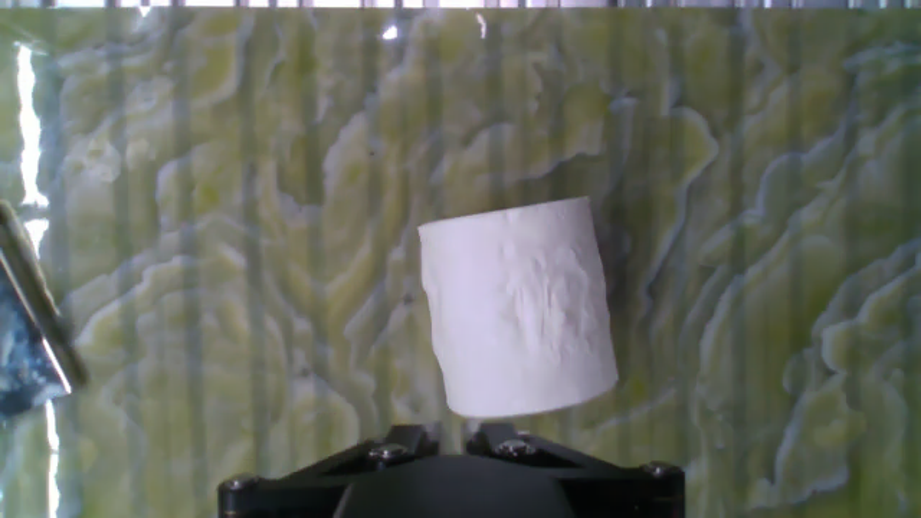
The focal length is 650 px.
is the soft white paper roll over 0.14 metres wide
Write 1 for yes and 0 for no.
0

